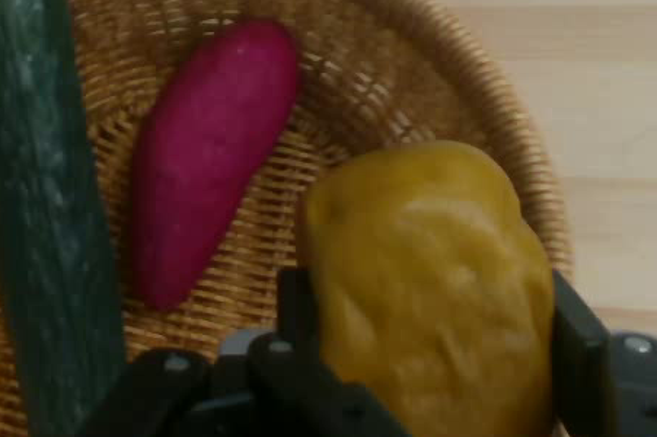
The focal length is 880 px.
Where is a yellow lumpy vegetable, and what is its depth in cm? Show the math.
Pixel: (433, 293)
Opposite edges: (320, 309), (552, 288)
Span in pixels = √((552 - 320)² + (309 - 288)²) = 233 px
Physical span ≈ 4.1 cm
Depth = focal length × physical span / span in pixels = 880 × 4.1 / 233 = 15.5 cm
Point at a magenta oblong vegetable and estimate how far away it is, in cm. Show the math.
Pixel: (209, 156)
Opposite edges: (132, 272), (271, 23)
Span in pixels = √((271 - 132)² + (272 - 23)²) = 285 px
Physical span ≈ 10.3 cm
Depth = focal length × physical span / span in pixels = 880 × 10.3 / 285 = 31.8 cm
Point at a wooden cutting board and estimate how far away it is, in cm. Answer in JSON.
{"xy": [635, 112], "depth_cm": 33.5}
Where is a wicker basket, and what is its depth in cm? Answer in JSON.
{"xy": [449, 80], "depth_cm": 28.4}
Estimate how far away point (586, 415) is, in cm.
14.4
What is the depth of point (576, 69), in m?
0.34
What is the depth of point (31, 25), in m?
0.28
